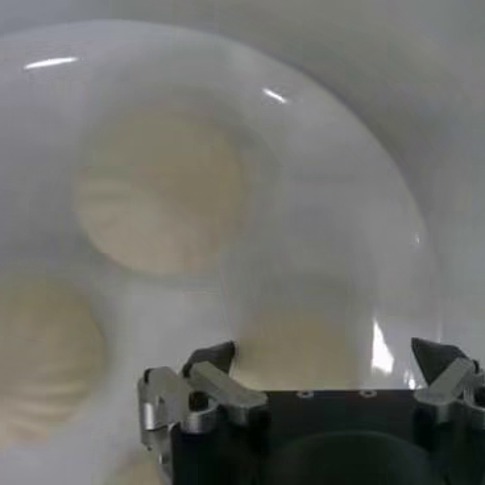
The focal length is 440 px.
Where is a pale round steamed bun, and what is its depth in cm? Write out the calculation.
Position in the image: (3, 345)
Opposite edges: (2, 277), (2, 444)
Size in pixels = 444 - 277 = 167 px
Physical size ≈ 8.5 cm
Depth = focal length · physical size / size in pixels = 440 · 8.5 / 167 = 22.4 cm
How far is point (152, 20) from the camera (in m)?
0.225
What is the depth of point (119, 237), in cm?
22.1
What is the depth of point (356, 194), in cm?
24.3
